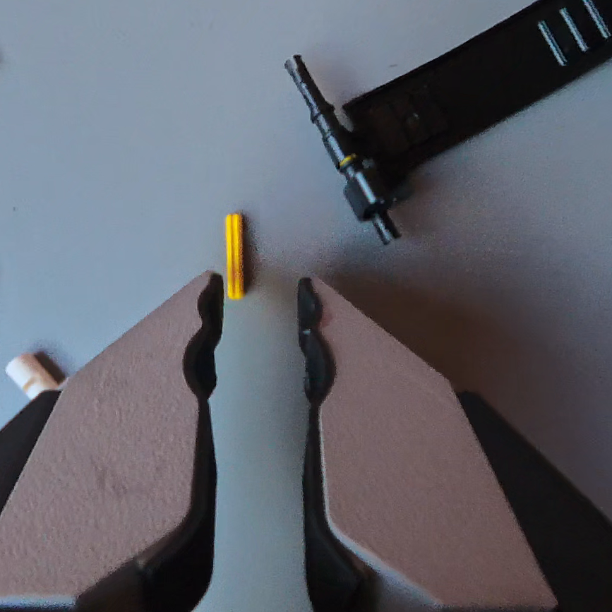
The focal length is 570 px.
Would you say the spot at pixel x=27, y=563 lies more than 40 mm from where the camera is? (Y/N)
Y

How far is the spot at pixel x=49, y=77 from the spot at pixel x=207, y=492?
The real-world distance between the spot at pixel x=49, y=77 and the spot at pixel x=207, y=492 is approximately 141 mm.

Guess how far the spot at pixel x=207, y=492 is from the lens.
The camera is separated from the spot at pixel x=207, y=492 by 75 mm.

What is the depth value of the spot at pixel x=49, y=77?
The distance between the lens and the spot at pixel x=49, y=77 is 163 mm.

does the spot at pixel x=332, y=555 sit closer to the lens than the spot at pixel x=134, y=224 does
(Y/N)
Y

